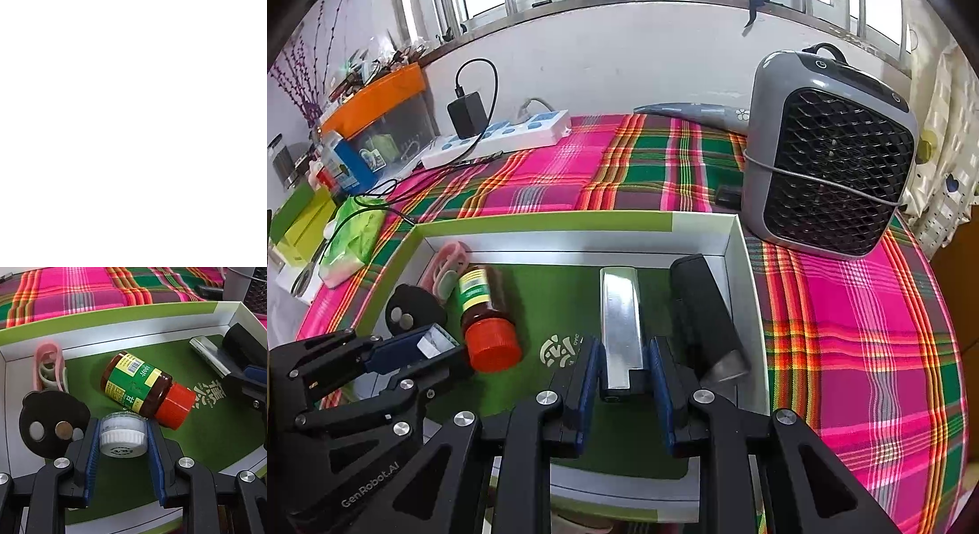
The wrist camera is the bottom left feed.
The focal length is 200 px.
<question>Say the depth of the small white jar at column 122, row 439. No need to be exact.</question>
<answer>~0.10 metres.</answer>
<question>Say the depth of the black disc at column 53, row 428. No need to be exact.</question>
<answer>~0.10 metres.</answer>
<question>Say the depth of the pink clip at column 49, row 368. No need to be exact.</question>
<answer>~0.14 metres.</answer>
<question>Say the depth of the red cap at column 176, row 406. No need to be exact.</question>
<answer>~0.12 metres.</answer>
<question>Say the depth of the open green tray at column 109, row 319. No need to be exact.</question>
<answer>~0.16 metres.</answer>
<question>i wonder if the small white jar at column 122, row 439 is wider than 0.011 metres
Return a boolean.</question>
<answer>True</answer>
